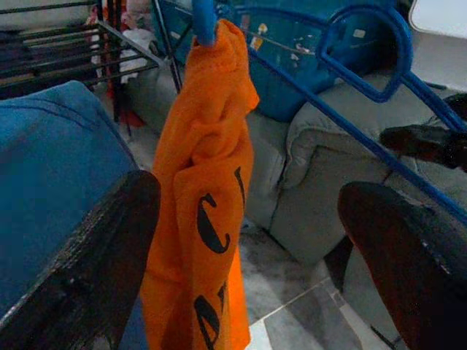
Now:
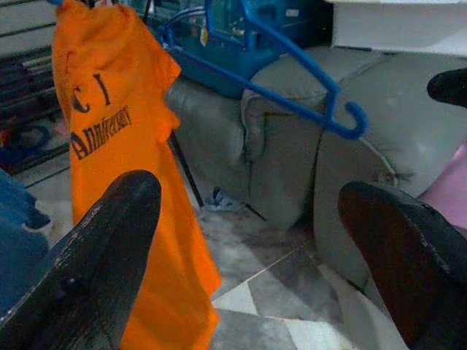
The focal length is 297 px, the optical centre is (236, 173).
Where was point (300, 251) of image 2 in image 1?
[320, 288]
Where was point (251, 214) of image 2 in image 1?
[268, 240]
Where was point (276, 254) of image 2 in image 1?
[294, 289]
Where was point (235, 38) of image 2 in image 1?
[296, 55]
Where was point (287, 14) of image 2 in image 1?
[355, 34]
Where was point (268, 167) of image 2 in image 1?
[305, 199]
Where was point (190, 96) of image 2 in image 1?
hidden
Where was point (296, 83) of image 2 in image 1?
[368, 121]
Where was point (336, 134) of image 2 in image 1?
[411, 188]
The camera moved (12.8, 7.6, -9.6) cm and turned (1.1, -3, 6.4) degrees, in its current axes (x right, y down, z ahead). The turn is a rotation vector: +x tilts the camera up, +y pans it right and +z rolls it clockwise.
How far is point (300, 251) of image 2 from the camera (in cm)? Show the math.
In image 1: (320, 288)
Lens distortion: small
Corrected for the turn = (320, 288) rotated by (-1.1, 3, -6.4) degrees = (351, 285)
Disparity in x = 351 − 300 = 51 px
Pixels from centre = 351 − 236 = 115 px
Depth = (focal length × move right − pixels from centre × move ahead) / disparity = (297 × 12.8 − 115 × (-9.6)) / 51 = (3801.6 − (-1104)) / 51 = 4905.6 / 51 = 96.2 cm
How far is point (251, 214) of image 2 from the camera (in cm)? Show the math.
In image 1: (268, 240)
Lens distortion: small
Corrected for the turn = (268, 240) rotated by (-1.1, 3, -6.4) degrees = (292, 242)
Disparity in x = 292 − 251 = 41 px
Pixels from centre = 292 − 236 = 56 px
Depth = (focal length × move right − pixels from centre × move ahead) / disparity = (297 × 12.8 − 56 × (-9.6)) / 41 = (3801.6 − (-537.6)) / 41 = 4339.2 / 41 = 105.8 cm
